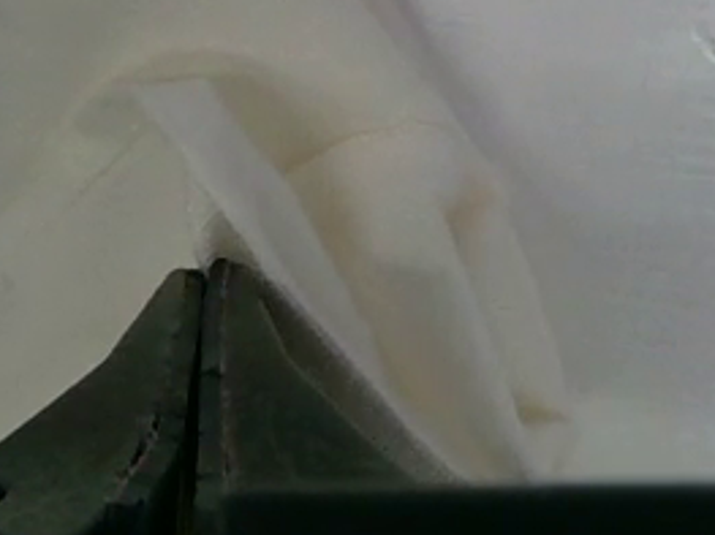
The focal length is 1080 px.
d(the spot at pixel x=349, y=115, the spot at pixel x=85, y=321) (inches) = 2.4
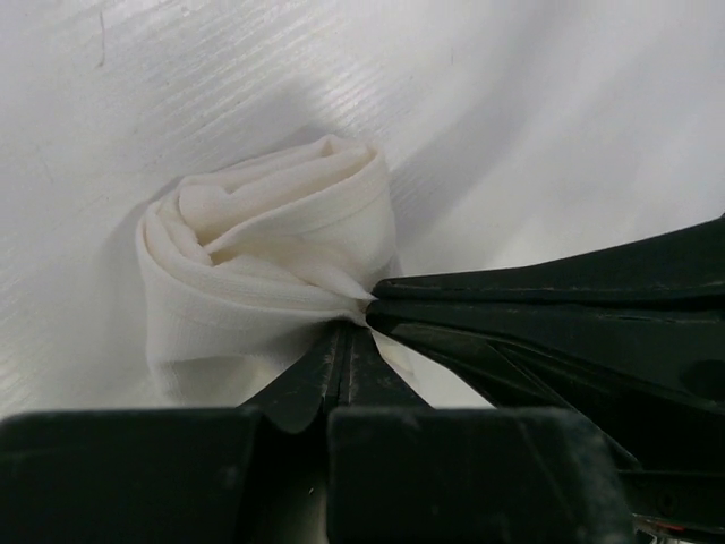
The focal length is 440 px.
d(the spot at pixel x=403, y=198, the spot at pixel x=368, y=177) (inches) = 2.2
